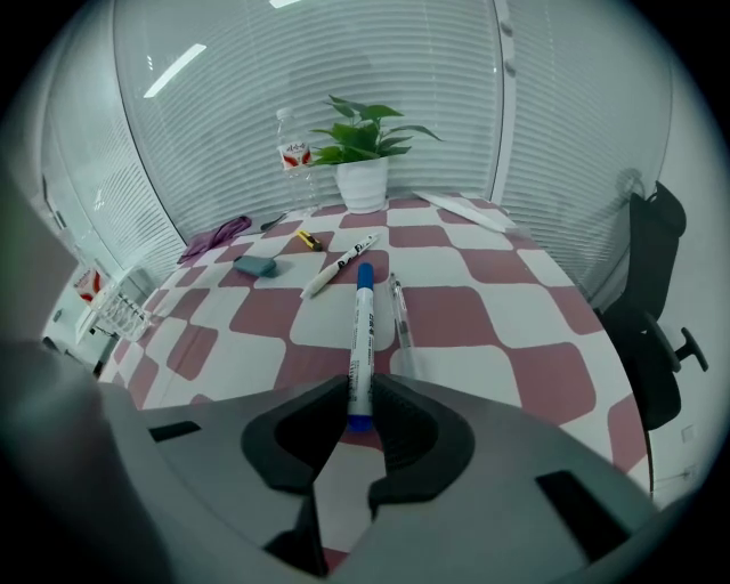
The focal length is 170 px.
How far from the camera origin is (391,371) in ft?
0.370

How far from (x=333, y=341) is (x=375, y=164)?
0.906ft

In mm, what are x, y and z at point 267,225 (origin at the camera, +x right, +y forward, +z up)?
(-217, 352, 144)

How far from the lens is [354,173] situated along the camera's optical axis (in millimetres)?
256

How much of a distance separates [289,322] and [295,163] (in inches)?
12.22

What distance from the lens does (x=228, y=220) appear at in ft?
1.544

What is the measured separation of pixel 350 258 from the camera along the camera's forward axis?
209mm

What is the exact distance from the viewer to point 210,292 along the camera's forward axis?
216 mm

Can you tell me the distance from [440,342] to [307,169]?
0.373 metres

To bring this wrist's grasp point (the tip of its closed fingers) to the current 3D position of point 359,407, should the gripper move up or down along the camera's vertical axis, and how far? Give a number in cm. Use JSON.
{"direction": "down", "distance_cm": 2.3}

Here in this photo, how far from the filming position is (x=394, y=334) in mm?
134

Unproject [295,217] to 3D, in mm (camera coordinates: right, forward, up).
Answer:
(-158, 377, 169)

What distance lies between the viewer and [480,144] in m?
0.295

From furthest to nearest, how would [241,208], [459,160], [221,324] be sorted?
[241,208] → [459,160] → [221,324]

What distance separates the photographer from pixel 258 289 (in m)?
0.202

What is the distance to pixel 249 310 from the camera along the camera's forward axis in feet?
0.578

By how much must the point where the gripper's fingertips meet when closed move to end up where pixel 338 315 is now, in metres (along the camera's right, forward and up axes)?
(-0.015, 0.049, 0.028)

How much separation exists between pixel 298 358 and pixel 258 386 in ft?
0.133

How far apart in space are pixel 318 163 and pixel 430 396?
338 millimetres

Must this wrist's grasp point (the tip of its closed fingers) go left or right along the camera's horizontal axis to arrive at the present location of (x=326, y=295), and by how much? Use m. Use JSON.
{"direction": "left", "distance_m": 0.030}

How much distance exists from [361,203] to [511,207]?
459 mm

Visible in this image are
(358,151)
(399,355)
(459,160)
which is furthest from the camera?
(459,160)

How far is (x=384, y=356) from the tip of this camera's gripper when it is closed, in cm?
2.9

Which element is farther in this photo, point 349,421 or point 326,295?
point 326,295

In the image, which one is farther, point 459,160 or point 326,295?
point 459,160

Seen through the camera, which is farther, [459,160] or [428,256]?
[459,160]

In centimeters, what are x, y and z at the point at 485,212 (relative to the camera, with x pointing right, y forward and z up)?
(23.7, 27.4, 14.6)
